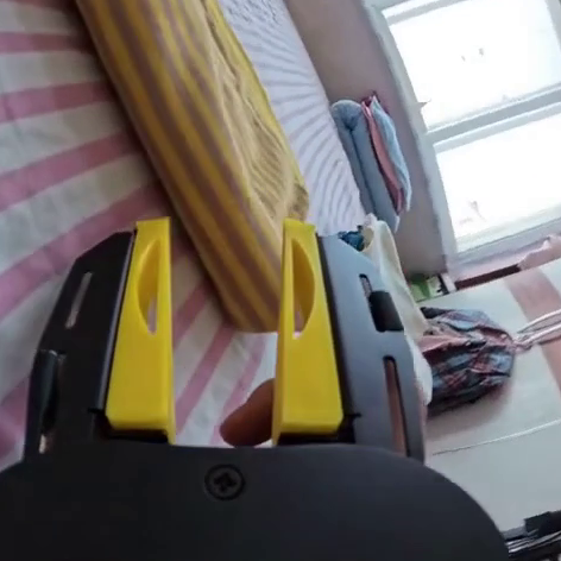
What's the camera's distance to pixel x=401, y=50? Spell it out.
Two hundred twenty centimetres.
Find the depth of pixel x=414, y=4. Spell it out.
One hundred ninety-eight centimetres.
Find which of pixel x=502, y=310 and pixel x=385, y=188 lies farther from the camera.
Pixel x=502, y=310.
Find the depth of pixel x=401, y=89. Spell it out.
Two hundred seventeen centimetres.
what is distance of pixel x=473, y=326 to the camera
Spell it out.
One hundred ninety-six centimetres.
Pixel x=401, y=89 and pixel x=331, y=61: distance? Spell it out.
Fifty-eight centimetres.
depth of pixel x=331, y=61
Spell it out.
Two hundred eight centimetres.
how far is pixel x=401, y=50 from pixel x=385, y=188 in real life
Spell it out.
One hundred thirty-five centimetres.
